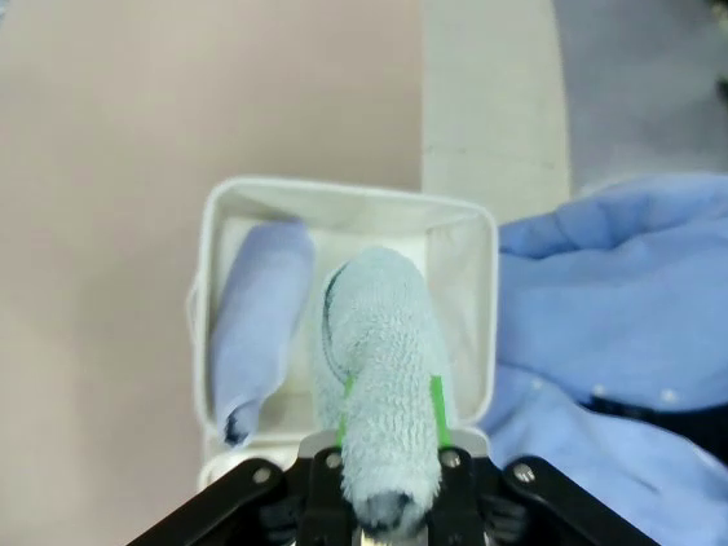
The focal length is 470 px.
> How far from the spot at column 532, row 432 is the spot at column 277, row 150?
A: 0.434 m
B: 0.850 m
A: 0.434 m
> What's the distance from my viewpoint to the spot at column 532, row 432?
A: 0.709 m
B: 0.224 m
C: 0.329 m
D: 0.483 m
D: 0.483 m
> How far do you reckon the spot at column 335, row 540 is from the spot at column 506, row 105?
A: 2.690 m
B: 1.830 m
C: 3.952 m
B: 1.830 m
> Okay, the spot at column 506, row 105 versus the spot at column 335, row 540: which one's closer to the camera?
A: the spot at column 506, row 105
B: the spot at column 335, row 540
B: the spot at column 335, row 540
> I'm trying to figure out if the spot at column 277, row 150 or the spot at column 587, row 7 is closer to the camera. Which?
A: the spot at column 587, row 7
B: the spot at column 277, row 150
B: the spot at column 277, row 150
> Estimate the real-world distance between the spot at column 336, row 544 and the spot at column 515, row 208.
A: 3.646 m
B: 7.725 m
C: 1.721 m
C: 1.721 m
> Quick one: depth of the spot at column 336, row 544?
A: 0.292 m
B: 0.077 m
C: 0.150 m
B: 0.077 m
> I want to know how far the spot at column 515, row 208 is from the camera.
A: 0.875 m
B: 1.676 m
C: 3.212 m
B: 1.676 m
